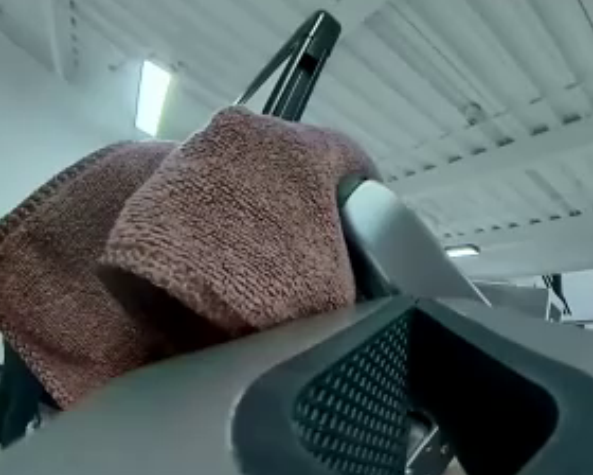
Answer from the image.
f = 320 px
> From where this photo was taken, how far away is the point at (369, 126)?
~218 centimeters.
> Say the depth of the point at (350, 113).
~212 centimeters.
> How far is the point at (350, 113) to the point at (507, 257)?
~292 centimeters.
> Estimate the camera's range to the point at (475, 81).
~139 centimeters.
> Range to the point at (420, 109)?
~180 centimeters.
